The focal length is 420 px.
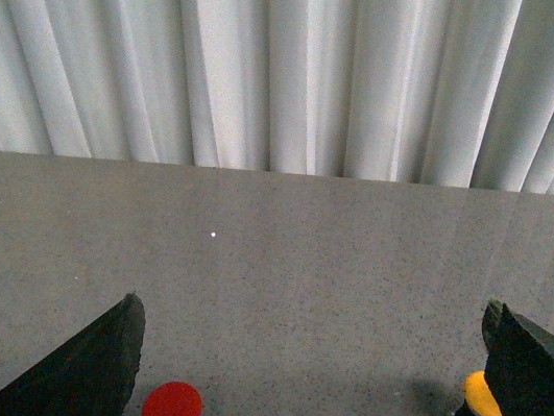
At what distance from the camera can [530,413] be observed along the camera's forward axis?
0.082 meters

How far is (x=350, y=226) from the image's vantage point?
58.1 centimetres

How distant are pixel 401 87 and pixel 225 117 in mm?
274

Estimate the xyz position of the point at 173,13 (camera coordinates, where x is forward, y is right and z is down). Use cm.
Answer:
(61.9, -15.2, -28.7)

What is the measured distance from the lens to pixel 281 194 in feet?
2.197

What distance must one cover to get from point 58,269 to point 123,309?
1.510 ft

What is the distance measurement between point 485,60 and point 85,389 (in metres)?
0.631

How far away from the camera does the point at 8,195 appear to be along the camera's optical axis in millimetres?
655

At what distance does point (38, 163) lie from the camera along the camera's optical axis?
2.541ft

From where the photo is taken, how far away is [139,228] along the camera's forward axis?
1.871ft

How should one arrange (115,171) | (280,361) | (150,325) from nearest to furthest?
1. (280,361)
2. (150,325)
3. (115,171)

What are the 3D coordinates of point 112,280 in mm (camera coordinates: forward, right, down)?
(468, -188, 83)

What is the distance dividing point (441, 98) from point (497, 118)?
0.090 meters

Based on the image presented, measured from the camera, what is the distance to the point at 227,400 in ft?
1.092

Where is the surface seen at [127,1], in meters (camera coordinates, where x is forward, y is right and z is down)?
(0.599, -0.213, -0.295)

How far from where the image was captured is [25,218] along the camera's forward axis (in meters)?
0.589

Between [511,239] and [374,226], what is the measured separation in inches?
7.23

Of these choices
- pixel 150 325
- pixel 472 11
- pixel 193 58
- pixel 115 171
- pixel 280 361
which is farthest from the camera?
pixel 115 171

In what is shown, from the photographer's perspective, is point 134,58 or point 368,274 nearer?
point 368,274

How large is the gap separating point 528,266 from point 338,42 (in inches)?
15.98

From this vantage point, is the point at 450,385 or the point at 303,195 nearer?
the point at 450,385

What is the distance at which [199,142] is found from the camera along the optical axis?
0.718m

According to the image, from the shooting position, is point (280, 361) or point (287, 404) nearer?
point (287, 404)
